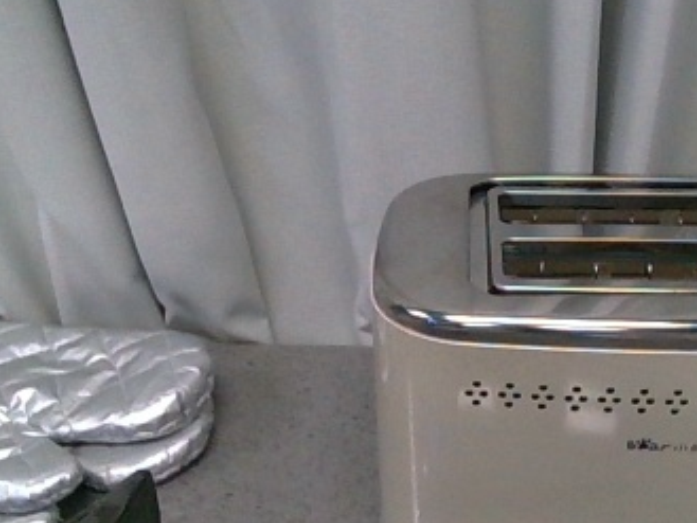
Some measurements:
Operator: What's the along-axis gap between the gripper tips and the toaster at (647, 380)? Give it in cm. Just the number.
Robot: 19.7
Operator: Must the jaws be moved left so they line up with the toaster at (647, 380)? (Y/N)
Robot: N
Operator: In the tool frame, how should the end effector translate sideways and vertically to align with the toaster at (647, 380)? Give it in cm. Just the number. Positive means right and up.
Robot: 8.0, -12.2
